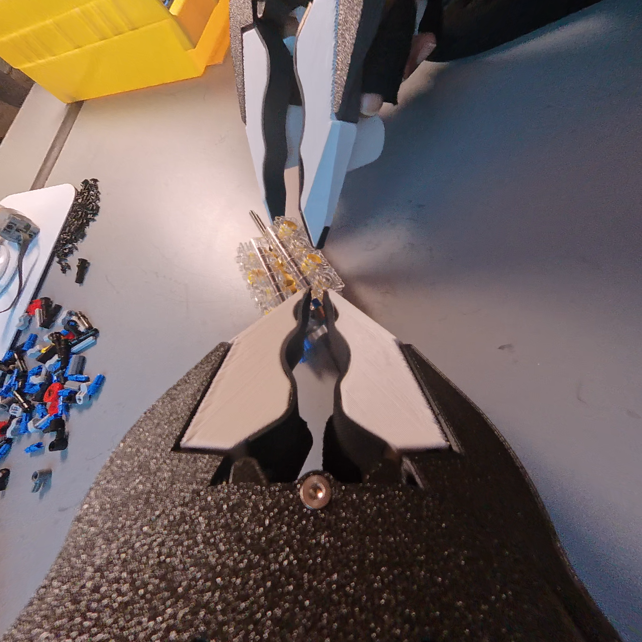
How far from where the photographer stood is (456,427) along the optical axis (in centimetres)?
6.9

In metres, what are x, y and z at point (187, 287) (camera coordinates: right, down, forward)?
(-0.108, -0.027, 0.217)

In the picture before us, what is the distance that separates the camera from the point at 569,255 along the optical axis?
141 millimetres

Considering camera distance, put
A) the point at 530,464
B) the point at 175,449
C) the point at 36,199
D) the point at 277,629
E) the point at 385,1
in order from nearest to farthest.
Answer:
the point at 277,629
the point at 175,449
the point at 385,1
the point at 530,464
the point at 36,199

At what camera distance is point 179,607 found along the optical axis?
39mm

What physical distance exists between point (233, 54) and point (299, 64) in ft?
0.197

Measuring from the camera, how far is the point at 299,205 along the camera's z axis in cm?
15.4

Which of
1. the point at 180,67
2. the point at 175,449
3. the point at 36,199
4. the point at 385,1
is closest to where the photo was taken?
the point at 175,449

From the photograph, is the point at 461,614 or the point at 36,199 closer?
the point at 461,614

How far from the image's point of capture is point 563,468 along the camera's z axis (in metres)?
0.117

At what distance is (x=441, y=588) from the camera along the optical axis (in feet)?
0.134

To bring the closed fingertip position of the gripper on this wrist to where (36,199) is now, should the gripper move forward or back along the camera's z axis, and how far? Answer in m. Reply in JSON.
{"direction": "forward", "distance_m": 0.175}

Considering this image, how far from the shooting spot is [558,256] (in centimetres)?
14.2

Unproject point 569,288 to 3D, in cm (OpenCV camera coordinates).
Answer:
(12.6, -1.7, 13.6)

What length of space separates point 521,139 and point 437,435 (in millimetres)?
198

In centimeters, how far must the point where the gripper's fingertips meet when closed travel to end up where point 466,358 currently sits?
8.4

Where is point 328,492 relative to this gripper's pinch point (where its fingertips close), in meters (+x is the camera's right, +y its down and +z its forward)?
(0.002, 0.048, -0.100)

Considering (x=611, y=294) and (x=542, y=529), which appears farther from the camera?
(x=611, y=294)

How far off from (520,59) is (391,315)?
0.655 feet

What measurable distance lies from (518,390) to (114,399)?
26.5 centimetres

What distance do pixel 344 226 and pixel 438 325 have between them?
9.2 centimetres

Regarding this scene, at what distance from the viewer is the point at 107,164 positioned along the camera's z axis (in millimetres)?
310

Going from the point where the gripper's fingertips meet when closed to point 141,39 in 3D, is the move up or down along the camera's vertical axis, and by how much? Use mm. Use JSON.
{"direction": "up", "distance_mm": 268}

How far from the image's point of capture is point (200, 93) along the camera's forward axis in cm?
29.4

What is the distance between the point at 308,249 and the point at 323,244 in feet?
0.033

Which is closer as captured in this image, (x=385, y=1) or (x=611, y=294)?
(x=385, y=1)

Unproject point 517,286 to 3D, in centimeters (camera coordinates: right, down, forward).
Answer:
(10.5, -1.8, 14.4)
